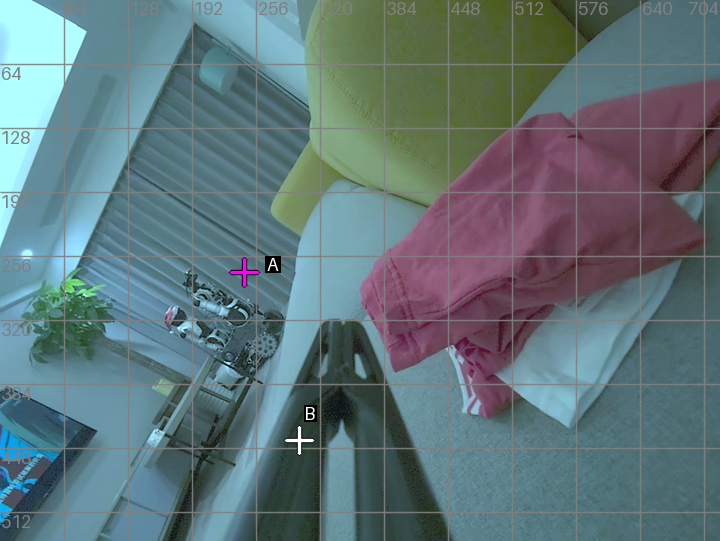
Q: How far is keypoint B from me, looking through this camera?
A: Somewhere near 0.06 metres.
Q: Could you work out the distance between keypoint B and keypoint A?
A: ~4.05 metres
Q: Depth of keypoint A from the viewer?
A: I'd say 3.92 metres.
